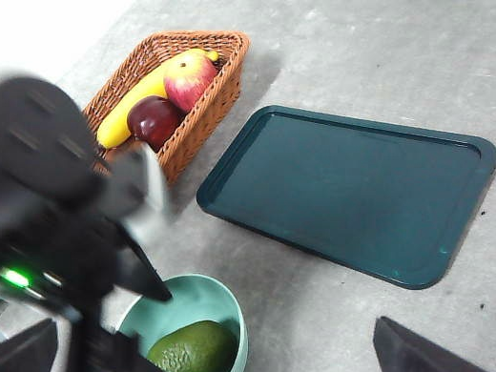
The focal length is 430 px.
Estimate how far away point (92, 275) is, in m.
0.24
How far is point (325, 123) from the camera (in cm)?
48.2
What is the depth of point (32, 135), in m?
0.20
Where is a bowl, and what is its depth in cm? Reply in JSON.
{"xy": [227, 320], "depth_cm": 38.1}
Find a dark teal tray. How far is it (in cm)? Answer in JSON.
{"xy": [351, 191], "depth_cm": 42.0}
